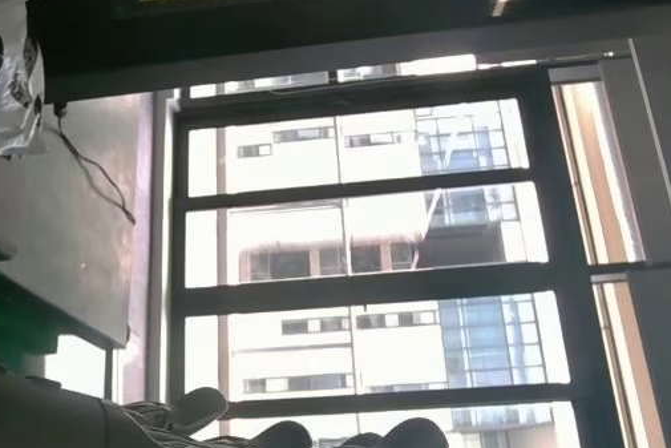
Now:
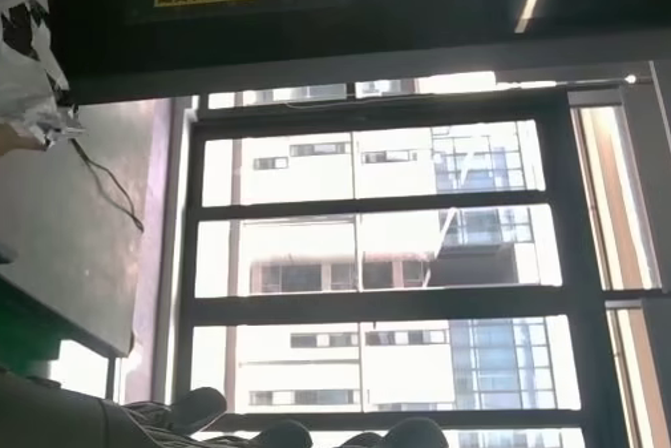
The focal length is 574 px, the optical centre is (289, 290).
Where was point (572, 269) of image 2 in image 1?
[557, 245]
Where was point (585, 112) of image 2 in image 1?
[566, 88]
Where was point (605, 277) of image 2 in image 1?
[590, 252]
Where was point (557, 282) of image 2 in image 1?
[543, 259]
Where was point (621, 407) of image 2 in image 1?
[609, 379]
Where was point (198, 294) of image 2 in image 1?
[188, 284]
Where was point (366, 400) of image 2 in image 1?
[359, 383]
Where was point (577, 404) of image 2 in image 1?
[566, 378]
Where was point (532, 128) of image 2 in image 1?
[514, 106]
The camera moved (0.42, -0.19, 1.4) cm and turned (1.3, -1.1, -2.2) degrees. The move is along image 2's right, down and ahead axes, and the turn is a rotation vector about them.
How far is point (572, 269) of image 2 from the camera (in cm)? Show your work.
In image 1: (557, 245)
Lens distortion: small
Corrected for the turn = (557, 245) rotated by (-1.3, 1.1, 2.2) degrees = (571, 268)
Shift in x = 571 − 572 = -1 px, too small to triangulate
Depth by eye ≈ 280.9 cm
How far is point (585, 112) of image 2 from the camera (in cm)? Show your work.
In image 1: (566, 88)
Lens distortion: small
Corrected for the turn = (566, 88) rotated by (-1.3, 1.1, 2.2) degrees = (585, 112)
Shift in x = 585 − 585 = 0 px, too small to triangulate
Depth by eye ≈ 311.8 cm
